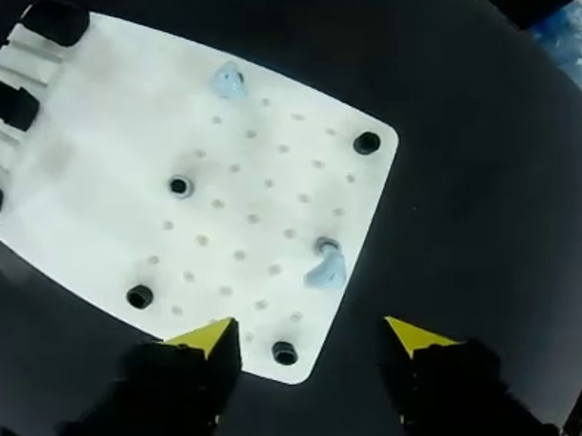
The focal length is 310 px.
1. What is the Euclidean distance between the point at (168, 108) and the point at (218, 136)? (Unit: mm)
33 mm
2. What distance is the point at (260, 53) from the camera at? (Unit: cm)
16.4 cm
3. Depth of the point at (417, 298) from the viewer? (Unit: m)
0.174 m
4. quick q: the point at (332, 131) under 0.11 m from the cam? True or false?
false
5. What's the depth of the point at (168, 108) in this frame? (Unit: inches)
6.0 in
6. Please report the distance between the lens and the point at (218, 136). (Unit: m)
0.155 m
